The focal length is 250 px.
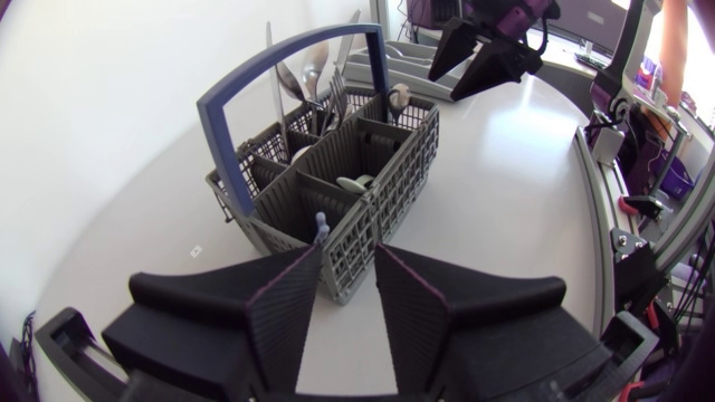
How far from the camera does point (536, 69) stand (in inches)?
6.94

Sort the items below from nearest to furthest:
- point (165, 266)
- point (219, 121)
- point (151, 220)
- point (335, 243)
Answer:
point (219, 121), point (335, 243), point (165, 266), point (151, 220)

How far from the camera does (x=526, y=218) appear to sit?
10.67 inches

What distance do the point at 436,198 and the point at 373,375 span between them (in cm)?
22.9

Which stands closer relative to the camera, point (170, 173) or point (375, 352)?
point (375, 352)

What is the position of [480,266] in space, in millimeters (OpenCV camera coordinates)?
(147, 93, 240)

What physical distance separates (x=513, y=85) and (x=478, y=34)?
466 mm

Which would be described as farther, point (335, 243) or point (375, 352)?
point (375, 352)

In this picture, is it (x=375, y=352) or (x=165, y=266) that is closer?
(x=375, y=352)

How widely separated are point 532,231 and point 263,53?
0.345 metres

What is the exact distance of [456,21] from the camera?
10.29 inches

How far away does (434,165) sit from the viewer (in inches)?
14.37

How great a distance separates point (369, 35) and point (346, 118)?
0.320 feet

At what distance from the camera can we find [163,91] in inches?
19.46

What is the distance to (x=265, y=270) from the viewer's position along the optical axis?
0.063 metres

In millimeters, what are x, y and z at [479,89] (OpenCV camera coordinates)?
(142, -99, 231)

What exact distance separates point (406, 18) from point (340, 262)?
1.666 metres

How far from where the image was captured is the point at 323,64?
287 mm

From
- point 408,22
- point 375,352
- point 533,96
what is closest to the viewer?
point 375,352

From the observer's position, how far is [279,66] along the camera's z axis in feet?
0.813

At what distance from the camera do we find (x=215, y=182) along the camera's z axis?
0.220 metres

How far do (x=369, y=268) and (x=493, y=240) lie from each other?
15.4 centimetres

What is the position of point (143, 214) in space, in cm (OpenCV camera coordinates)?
(-38.8, 6.3, 36.7)
